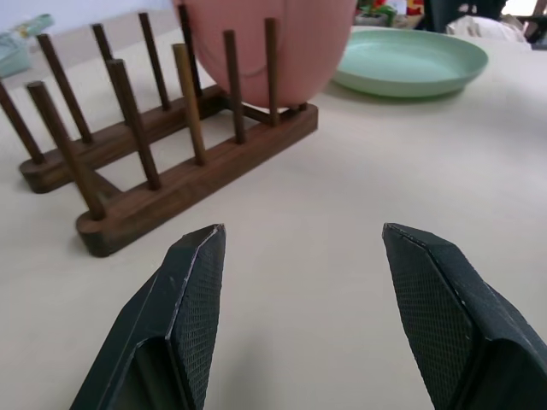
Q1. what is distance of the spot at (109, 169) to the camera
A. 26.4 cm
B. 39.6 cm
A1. A

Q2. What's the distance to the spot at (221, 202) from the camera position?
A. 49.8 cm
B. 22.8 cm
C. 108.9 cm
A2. B

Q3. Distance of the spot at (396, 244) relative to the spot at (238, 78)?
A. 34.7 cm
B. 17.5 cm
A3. B

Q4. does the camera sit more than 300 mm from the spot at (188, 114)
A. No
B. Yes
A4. A

